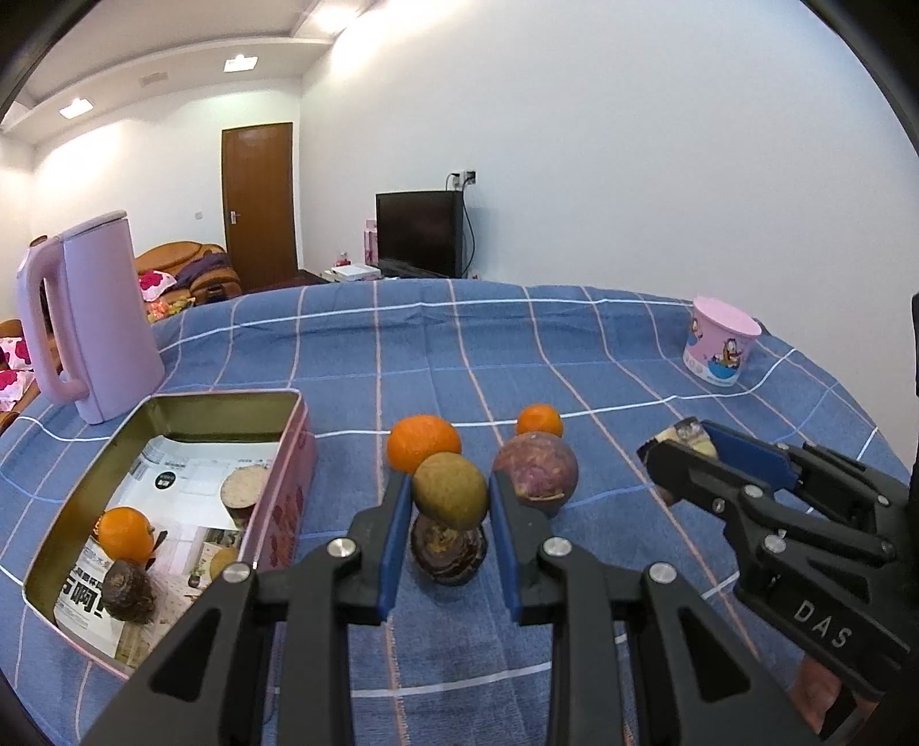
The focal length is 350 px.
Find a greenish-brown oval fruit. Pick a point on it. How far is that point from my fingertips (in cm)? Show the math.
Where the fingertips would meet: at (448, 483), depth ≈ 13.1 cm
Greenish-brown oval fruit: at (448, 485), depth ≈ 11.1 cm
Forward = object depth - fingertip depth = 11.1 - 13.1 = -2.0 cm
Right of the fingertips ≈ 0.0 cm
Down from the fingertips ≈ -0.4 cm
Straight-line distance = sqrt(forward^2 + right^2 + down^2) = sqrt((-2.0)^2 + 0.0^2 + (-0.4)^2) = 2.0 cm
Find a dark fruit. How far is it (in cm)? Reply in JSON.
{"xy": [540, 465], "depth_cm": 17.5}
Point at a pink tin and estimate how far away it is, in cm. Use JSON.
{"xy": [722, 333], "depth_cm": 31.0}
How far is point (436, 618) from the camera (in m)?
0.137
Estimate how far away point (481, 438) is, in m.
0.255
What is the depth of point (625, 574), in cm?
6.9
